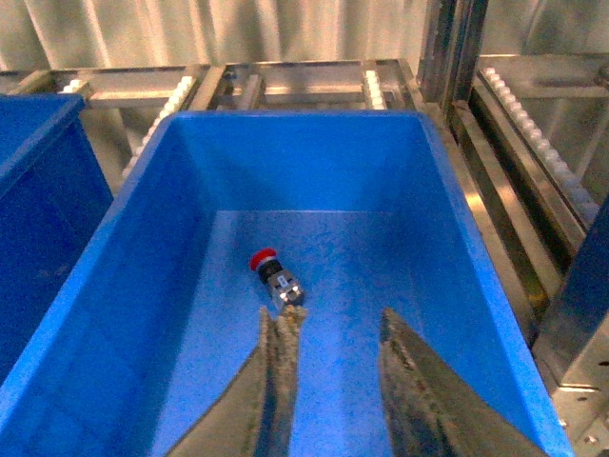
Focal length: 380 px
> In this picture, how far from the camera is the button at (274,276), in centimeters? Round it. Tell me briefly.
About 49 cm.
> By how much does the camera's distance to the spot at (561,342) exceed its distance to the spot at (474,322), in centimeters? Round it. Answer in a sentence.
It's 5 cm deeper.
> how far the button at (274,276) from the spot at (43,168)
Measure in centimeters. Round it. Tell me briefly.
Looks like 32 cm.
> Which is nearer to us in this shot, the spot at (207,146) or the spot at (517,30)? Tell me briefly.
Closer: the spot at (207,146)
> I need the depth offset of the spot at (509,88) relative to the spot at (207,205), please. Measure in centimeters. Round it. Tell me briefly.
31 cm behind.
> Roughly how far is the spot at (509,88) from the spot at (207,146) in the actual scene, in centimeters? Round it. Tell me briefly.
roughly 77 cm
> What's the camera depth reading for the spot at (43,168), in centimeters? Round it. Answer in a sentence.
It's about 47 cm away.
